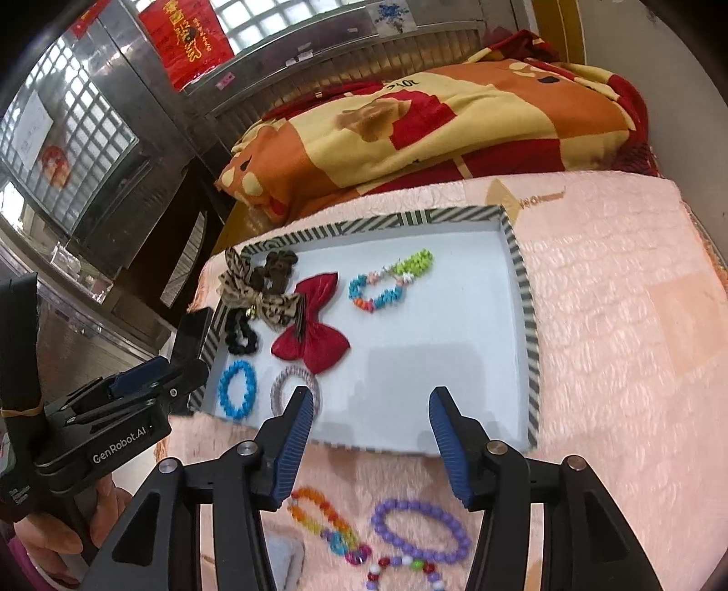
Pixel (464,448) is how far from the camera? Roughly 3.0 in
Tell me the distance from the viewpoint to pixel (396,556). Roughly 6.3 in
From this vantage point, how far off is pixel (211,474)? Roughly 2.5 in
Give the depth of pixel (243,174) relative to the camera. Roughly 12.5 in
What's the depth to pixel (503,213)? Roughly 9.2 in
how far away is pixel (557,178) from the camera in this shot Roughly 9.8 in
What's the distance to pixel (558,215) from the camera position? Roughly 9.7 in
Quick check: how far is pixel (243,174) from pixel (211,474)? Roughly 14.7 in
